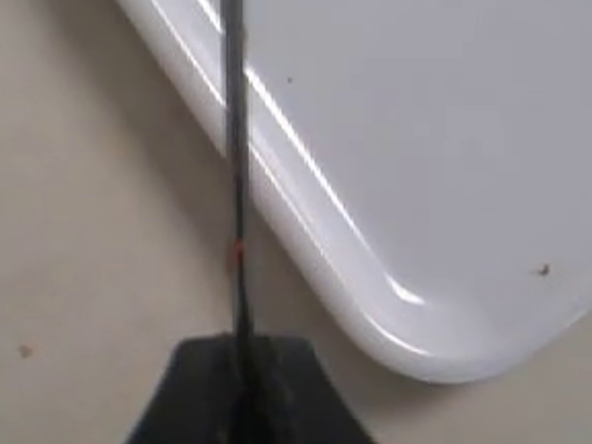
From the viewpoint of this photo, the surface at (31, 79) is 21 cm away.
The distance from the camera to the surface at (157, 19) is 21 cm.
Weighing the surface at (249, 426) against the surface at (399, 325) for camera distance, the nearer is the surface at (249, 426).
